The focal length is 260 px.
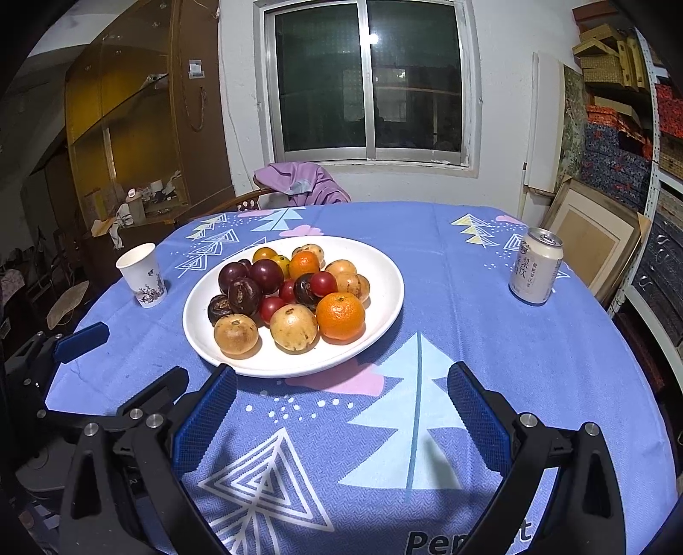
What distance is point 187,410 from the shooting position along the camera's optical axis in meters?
0.071

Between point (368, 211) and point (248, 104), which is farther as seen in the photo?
point (248, 104)

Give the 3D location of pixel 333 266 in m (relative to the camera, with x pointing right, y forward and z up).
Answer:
(-0.012, 0.319, 0.030)

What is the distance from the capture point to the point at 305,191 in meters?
1.063

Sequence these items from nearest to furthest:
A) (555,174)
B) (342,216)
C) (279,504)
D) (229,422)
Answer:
(279,504) < (229,422) < (342,216) < (555,174)

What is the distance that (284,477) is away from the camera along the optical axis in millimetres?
155

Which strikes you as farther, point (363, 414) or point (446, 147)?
point (446, 147)

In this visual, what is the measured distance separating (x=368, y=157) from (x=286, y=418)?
1.432 metres

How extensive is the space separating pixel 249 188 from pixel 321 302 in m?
1.412

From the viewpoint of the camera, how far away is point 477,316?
28.3 cm

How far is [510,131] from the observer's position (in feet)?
3.204

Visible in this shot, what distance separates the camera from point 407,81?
1.050 meters

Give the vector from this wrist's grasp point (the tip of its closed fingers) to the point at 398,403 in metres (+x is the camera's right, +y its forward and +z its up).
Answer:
(0.046, 0.075, -0.058)

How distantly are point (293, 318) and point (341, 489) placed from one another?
0.151 meters

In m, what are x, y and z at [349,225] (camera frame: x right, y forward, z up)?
(0.013, 0.508, 0.130)

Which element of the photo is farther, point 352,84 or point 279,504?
point 352,84

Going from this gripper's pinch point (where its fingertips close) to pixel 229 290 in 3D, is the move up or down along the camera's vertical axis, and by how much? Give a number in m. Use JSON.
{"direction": "up", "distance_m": 0.038}

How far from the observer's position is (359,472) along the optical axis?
0.158m

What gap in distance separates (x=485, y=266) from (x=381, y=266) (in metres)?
0.182

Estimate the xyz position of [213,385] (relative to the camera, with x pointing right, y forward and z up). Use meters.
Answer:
(-0.050, 0.088, -0.036)

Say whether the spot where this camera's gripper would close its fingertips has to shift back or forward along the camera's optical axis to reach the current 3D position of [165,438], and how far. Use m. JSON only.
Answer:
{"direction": "back", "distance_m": 0.070}

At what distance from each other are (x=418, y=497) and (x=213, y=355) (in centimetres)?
21.0

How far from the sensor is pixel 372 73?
104.4 cm

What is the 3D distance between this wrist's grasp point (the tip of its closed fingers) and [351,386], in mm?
104

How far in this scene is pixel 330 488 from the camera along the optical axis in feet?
0.486

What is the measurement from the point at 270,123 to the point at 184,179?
61.3cm

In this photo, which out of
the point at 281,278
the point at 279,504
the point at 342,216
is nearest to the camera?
the point at 279,504
